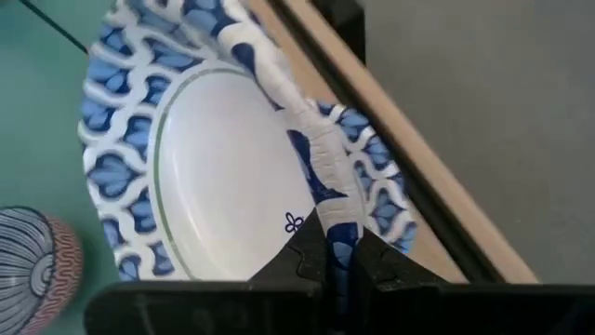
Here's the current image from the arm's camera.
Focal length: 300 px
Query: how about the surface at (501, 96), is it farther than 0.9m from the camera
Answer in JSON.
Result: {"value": true}
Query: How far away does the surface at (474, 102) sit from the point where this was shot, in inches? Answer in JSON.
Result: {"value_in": 46.5}
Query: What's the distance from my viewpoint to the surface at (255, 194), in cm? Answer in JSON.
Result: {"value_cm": 15.4}
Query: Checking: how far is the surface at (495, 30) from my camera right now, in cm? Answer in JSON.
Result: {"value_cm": 126.8}
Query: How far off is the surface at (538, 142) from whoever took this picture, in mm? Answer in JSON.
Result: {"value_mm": 1095}
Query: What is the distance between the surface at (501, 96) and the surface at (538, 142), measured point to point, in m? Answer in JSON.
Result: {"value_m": 0.220}
